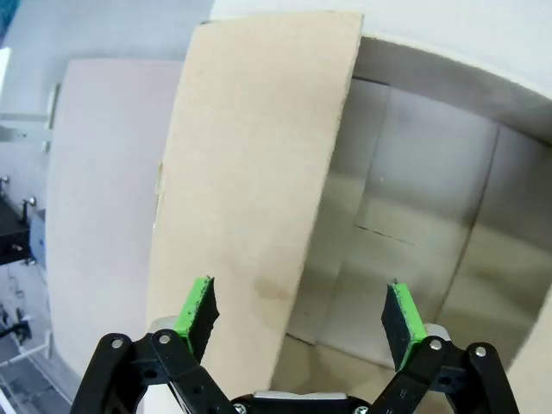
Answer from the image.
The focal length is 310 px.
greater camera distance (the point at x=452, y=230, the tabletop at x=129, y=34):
the tabletop at x=129, y=34
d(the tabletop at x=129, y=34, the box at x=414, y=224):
181.6 centimetres
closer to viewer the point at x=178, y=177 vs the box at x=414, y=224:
the point at x=178, y=177
